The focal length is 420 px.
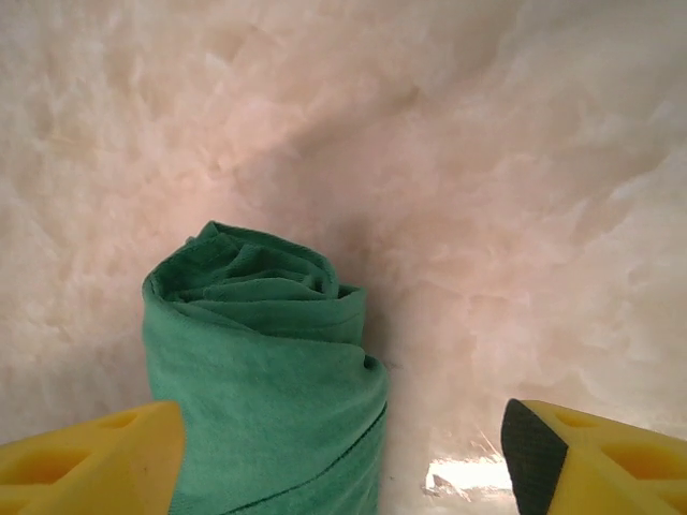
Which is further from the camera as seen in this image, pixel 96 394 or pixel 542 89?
pixel 96 394

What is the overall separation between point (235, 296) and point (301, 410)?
0.178ft

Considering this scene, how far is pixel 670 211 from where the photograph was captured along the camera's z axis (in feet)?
0.589

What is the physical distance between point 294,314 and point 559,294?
0.128 meters

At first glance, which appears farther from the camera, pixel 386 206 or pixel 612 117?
pixel 386 206

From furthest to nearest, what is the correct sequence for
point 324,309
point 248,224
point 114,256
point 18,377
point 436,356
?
point 18,377 > point 114,256 > point 248,224 > point 436,356 > point 324,309

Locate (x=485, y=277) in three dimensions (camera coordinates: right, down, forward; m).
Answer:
(0.074, 0.008, 0.220)

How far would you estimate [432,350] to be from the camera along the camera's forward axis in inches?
9.33

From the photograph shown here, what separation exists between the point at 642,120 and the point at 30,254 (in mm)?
549

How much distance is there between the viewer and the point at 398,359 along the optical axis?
0.247 meters

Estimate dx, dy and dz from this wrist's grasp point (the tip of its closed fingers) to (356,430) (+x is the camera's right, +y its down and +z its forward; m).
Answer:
(0.005, 0.039, 0.093)

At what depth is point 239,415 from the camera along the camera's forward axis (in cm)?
16.4

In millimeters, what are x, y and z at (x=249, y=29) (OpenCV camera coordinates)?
(-64, -158, 285)

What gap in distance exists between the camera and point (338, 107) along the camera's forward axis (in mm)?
256

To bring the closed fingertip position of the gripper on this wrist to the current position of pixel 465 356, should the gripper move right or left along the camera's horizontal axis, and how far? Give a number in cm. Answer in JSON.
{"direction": "right", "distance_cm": 6.5}

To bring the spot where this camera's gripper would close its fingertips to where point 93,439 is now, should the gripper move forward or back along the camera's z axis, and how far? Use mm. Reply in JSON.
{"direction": "back", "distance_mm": 21}

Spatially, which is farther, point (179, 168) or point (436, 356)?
point (179, 168)

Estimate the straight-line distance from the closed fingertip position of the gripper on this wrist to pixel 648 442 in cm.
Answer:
5.6

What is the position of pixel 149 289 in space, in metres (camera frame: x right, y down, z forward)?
(-0.082, 0.011, 0.177)

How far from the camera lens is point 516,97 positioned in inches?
8.13

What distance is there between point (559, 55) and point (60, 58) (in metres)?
0.437

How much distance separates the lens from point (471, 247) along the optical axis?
222mm

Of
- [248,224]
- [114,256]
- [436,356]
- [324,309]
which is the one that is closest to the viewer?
[324,309]

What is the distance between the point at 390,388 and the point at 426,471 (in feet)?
0.167

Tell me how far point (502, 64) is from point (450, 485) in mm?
227

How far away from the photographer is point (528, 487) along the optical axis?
3.27 inches

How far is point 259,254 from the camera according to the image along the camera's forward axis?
0.203m
